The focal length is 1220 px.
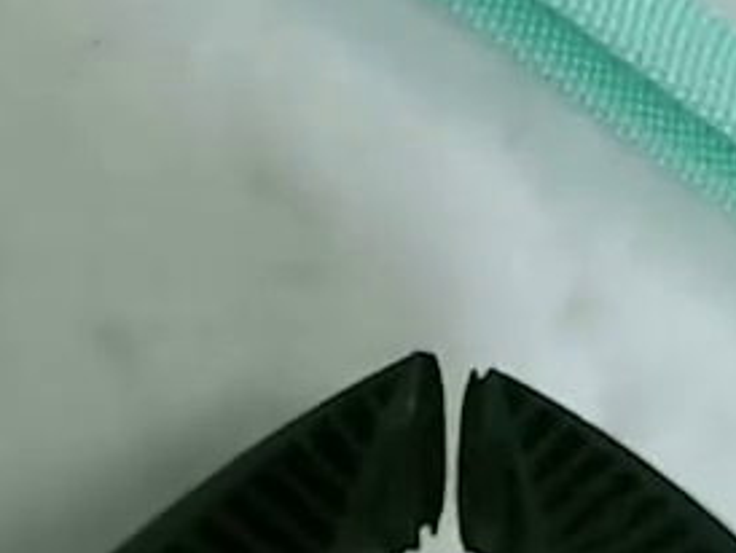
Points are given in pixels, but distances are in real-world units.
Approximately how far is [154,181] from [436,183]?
0.039 metres

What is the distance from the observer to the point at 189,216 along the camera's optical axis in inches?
6.80

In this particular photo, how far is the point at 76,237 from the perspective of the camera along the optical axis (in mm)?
172

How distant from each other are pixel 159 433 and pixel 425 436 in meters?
0.052

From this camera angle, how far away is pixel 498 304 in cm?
17.5

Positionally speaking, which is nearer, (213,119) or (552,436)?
(552,436)

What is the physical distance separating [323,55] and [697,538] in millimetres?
94

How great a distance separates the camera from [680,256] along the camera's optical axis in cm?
17.6

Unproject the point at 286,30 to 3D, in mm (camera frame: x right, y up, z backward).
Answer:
(-12, 35, -173)

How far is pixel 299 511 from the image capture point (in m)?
0.116

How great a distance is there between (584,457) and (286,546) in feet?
0.098

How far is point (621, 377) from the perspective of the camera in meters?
0.176

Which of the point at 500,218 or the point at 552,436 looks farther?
the point at 500,218

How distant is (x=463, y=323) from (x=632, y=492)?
0.065m

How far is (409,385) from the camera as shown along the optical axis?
134 mm

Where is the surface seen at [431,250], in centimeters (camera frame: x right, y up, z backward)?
(0.9, 0.4, -17.4)

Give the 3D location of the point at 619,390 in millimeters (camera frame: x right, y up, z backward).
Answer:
(37, -17, -176)

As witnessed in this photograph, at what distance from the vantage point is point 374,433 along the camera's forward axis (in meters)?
0.126

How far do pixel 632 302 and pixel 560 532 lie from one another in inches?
2.89

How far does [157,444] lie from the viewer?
173 mm
